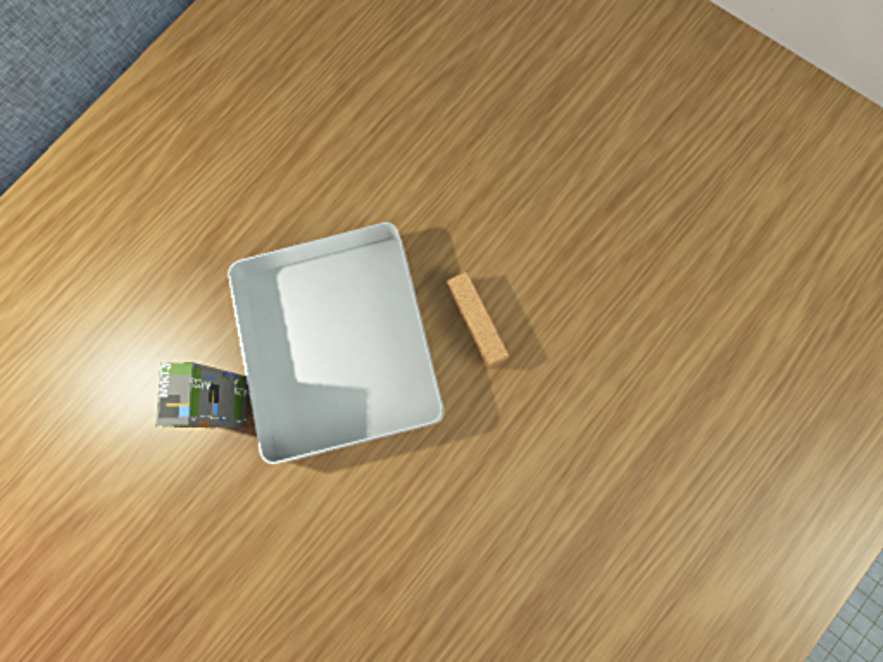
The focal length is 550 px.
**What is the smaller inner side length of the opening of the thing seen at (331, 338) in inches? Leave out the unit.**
8

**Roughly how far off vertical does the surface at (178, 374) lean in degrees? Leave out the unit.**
90

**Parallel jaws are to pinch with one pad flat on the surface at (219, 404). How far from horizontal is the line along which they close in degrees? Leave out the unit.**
0

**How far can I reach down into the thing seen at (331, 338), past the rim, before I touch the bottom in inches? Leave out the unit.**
2

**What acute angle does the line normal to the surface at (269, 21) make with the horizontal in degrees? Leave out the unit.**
90

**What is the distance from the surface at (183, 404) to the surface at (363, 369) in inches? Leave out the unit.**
8

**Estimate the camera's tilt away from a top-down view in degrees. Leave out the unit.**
11

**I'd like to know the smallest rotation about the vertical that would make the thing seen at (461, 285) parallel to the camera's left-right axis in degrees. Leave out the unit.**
65

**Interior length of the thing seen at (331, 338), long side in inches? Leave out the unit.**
9

